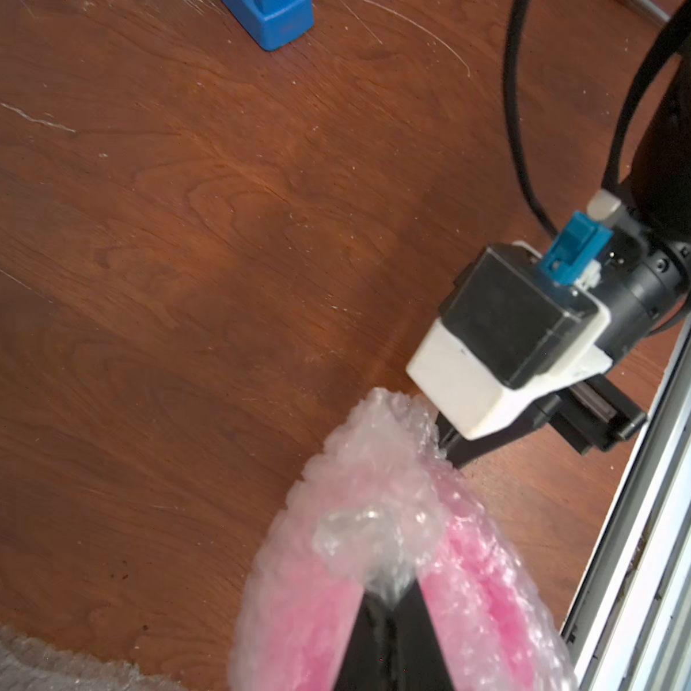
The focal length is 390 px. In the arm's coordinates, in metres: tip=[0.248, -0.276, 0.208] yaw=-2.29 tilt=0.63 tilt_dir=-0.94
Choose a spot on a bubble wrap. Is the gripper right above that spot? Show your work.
Bubble wrap: pixel (21, 663)
Spot straight below the gripper: (355, 469)
Error right in the image ≈ -0.204 m
Error up in the image ≈ -0.104 m
Image right, in the arm's axes = (cos(yaw), sin(yaw)) = (cos(-2.29), sin(-2.29)) = (-0.659, -0.752)
Image up, in the arm's axes = (-sin(yaw), cos(yaw)) = (0.752, -0.659)
Move = error right · image right + error up · image up = -0.204 · (-0.659, -0.752) + (-0.104) · (0.752, -0.659) = (0.056, 0.222) m
Target = tip + move = (0.248, -0.276) + (0.056, 0.222) = (0.304, -0.054) m
Distance to move = √(0.056² + 0.222²) = 0.229 m
Lined up (within 0.02 m)? 0.229 ≥ 0.02, so no
